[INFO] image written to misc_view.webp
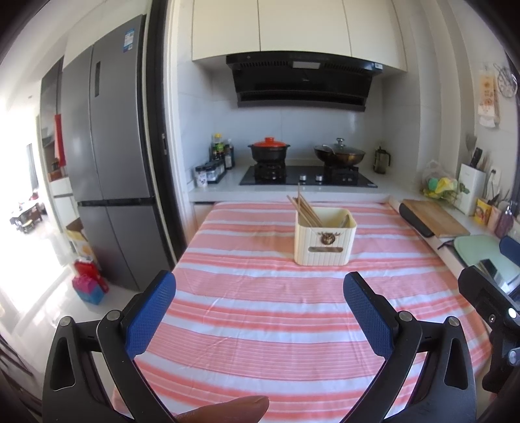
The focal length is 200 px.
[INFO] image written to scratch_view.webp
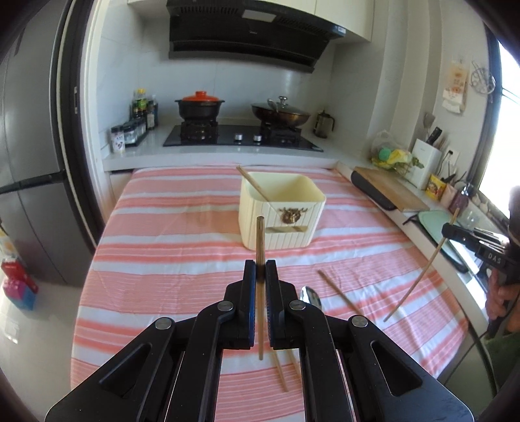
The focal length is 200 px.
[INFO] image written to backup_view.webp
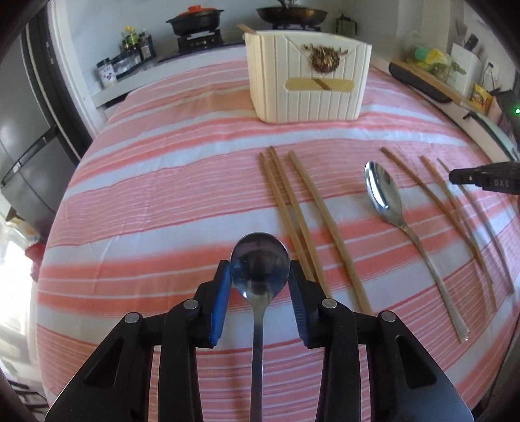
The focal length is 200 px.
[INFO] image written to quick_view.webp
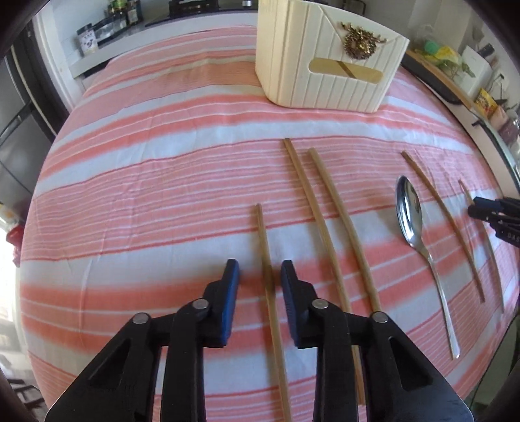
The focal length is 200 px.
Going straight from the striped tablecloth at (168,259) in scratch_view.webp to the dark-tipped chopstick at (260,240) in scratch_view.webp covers 0.30 meters.
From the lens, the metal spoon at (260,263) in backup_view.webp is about 0.11 meters away.
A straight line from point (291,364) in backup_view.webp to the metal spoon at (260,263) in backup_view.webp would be 0.07 meters long.
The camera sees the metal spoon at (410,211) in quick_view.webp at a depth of 0.13 meters.
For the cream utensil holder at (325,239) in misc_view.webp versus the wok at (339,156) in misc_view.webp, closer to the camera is the cream utensil holder.
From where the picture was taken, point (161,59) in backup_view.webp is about 0.51 meters away.
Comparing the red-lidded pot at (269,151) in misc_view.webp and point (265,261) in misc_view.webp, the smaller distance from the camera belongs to point (265,261) in misc_view.webp.
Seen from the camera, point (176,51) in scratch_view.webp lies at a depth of 0.76 meters.
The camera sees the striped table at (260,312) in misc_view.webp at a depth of 0.40 meters.
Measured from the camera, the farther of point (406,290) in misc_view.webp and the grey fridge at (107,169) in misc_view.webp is the grey fridge at (107,169) in misc_view.webp.
